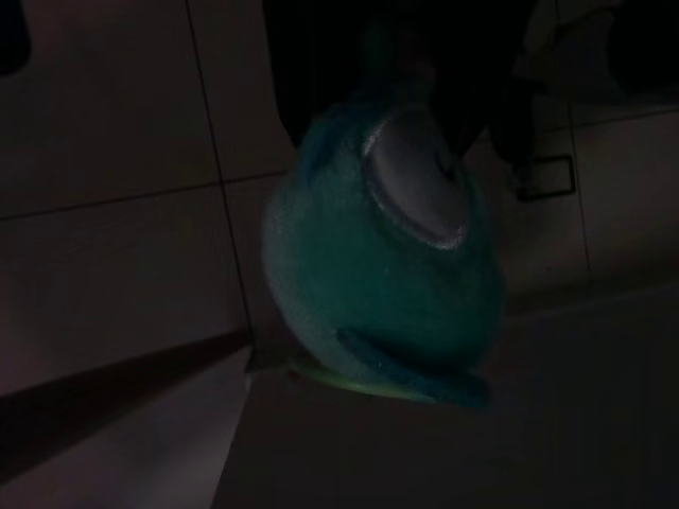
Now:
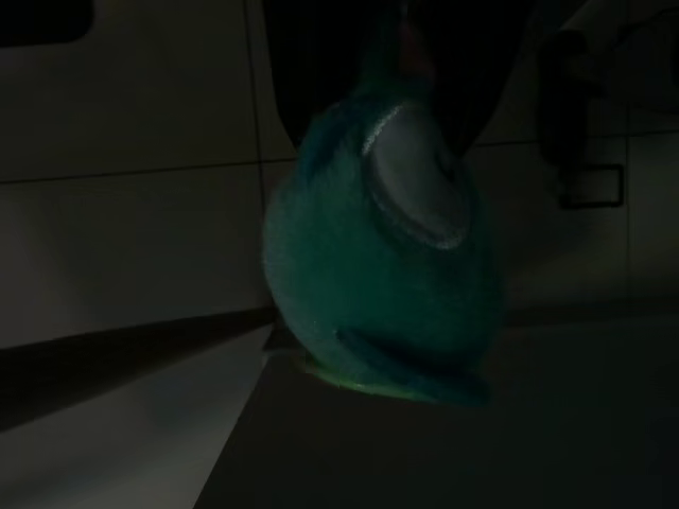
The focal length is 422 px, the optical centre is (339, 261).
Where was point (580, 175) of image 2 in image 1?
[533, 168]
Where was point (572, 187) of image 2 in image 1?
[527, 180]
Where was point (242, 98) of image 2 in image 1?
[198, 120]
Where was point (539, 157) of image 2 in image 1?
[494, 154]
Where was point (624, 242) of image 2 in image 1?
[580, 227]
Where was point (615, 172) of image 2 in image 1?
[565, 162]
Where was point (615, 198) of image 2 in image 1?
[568, 187]
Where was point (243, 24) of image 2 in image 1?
[192, 46]
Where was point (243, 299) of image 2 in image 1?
[219, 323]
